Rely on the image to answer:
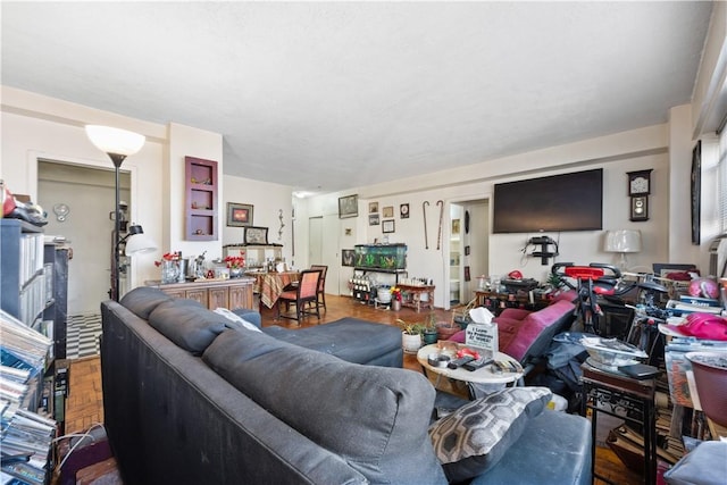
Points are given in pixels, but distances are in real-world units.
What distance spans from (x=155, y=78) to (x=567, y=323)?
417 centimetres

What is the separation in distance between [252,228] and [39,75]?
13.1ft

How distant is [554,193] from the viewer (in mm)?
4383

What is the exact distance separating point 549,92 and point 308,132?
2.59 metres

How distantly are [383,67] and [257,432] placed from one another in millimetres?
2527

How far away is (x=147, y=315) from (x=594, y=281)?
360cm

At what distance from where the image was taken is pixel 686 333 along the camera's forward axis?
55.6 inches

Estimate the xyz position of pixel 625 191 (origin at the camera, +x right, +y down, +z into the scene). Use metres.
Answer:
(3.44, -0.67, 3.96)

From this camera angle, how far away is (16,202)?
1171mm

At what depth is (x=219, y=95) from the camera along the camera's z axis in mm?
2857

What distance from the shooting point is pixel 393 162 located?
16.8 feet

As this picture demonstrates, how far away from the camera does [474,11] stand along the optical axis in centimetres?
180

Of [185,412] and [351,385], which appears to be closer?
[351,385]

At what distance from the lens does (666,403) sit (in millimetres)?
1653

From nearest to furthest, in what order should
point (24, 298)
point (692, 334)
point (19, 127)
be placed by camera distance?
point (24, 298) → point (692, 334) → point (19, 127)

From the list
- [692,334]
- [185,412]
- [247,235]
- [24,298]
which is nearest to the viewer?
[185,412]

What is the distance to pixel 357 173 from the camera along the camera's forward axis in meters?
5.79

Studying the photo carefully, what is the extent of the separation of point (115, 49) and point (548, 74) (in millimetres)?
3328

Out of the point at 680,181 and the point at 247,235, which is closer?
the point at 680,181

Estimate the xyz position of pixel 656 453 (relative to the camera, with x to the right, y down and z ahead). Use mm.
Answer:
(1347, 973, 1387)

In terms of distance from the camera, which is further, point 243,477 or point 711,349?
point 711,349

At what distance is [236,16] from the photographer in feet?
6.07

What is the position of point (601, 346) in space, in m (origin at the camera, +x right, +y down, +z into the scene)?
(1.20, 0.53, 1.52)
